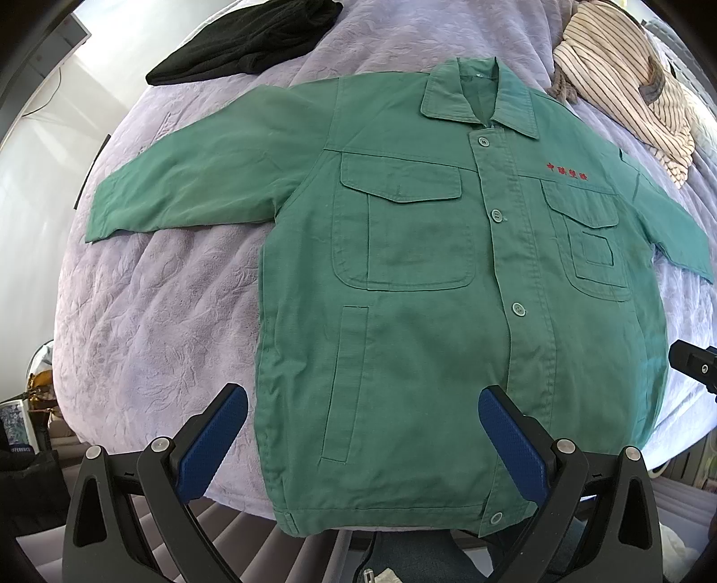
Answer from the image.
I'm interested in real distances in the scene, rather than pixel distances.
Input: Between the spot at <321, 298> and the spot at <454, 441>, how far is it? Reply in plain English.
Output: They're about 15.4 cm apart.
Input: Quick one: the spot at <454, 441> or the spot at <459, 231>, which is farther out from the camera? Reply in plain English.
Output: The spot at <459, 231> is the more distant one.
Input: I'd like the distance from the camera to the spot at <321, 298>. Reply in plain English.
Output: 22.3 cm or so.
